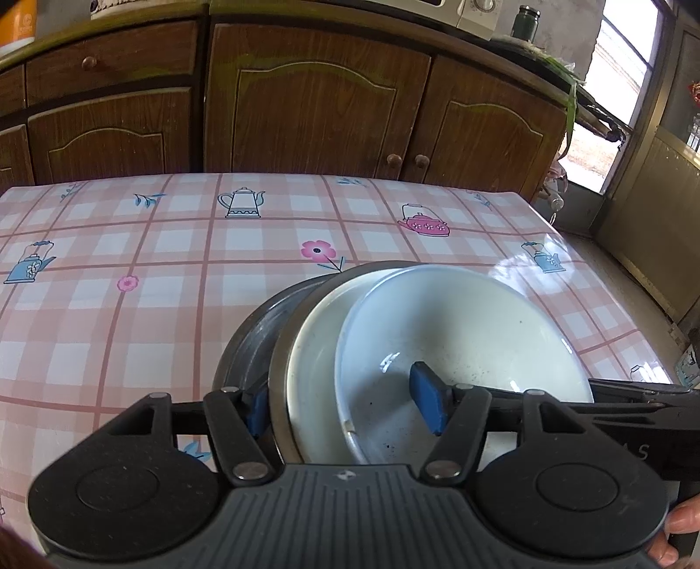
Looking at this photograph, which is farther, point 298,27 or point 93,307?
point 298,27

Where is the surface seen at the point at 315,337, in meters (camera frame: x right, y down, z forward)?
(-0.012, 0.014, 0.116)

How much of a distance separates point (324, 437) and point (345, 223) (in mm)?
272

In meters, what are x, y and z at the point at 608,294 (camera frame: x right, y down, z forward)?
(0.371, -0.007, 0.357)

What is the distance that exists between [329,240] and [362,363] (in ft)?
0.63

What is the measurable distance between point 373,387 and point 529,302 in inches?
3.56

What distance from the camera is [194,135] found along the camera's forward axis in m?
0.47

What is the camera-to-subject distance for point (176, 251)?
254 mm

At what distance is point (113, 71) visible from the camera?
1.090 feet

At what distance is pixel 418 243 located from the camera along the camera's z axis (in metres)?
0.34

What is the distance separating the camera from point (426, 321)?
0.15 metres

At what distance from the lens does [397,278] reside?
0.14m

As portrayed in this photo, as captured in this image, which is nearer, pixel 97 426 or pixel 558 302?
pixel 97 426

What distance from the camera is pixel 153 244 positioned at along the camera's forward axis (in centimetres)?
25.5

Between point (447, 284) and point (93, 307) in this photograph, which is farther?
point (93, 307)

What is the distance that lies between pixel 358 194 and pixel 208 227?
0.19 m

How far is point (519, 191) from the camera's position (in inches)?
26.44

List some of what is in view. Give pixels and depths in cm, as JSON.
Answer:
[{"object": "checked table", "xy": [131, 307], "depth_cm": 20.4}]
